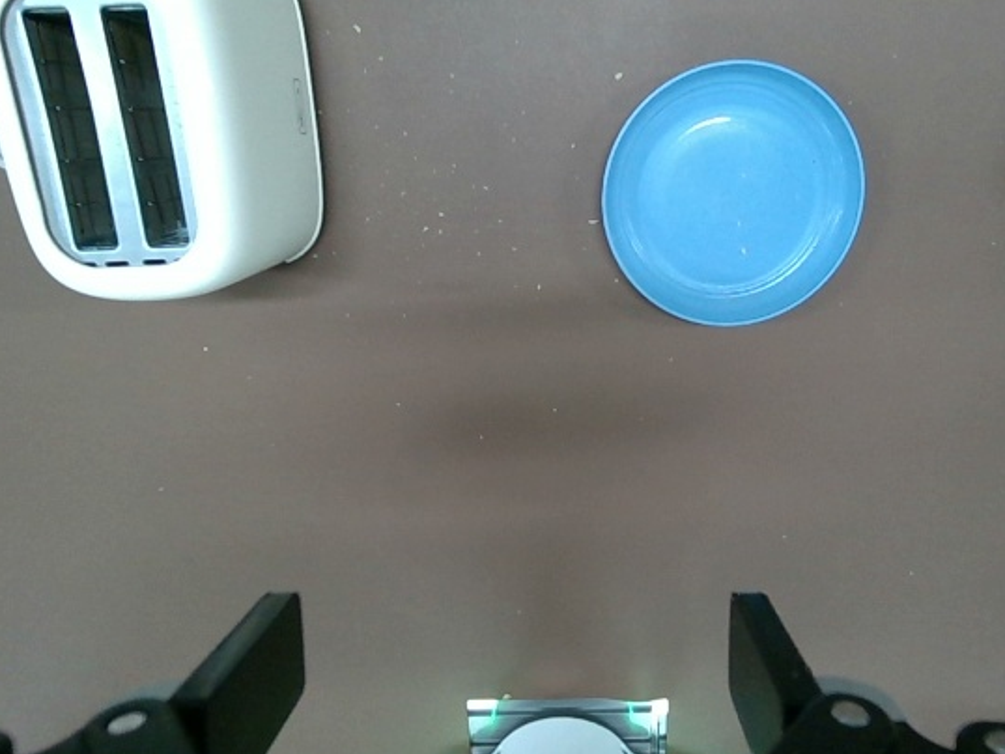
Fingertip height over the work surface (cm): 43.4
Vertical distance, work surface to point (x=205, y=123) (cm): 16.1
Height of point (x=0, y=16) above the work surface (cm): 16.3
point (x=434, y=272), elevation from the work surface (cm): 0.0
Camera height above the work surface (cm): 57.5
